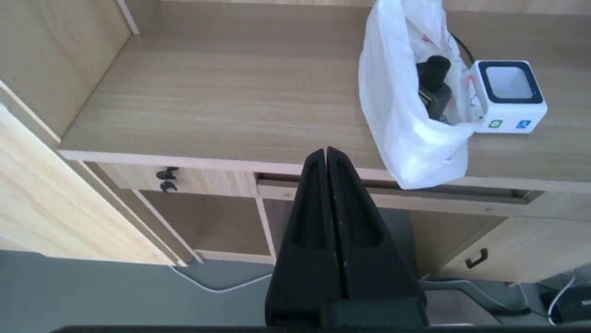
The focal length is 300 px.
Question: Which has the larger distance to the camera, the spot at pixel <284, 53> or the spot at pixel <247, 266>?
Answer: The spot at pixel <247, 266>.

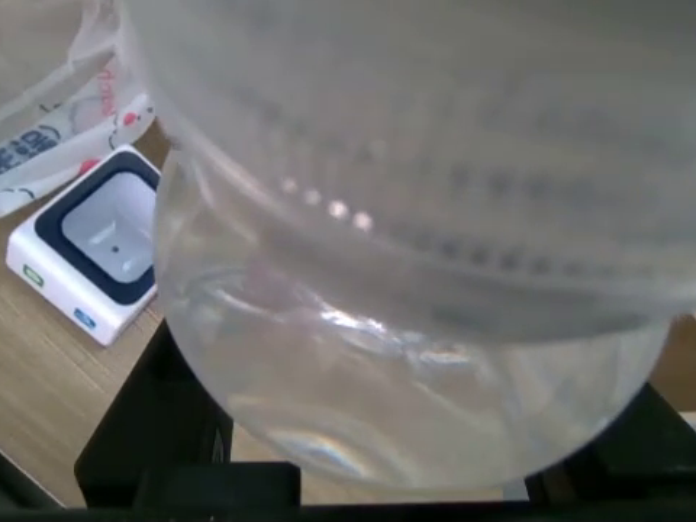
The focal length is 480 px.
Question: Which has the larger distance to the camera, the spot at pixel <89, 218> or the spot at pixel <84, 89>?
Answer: The spot at pixel <84, 89>.

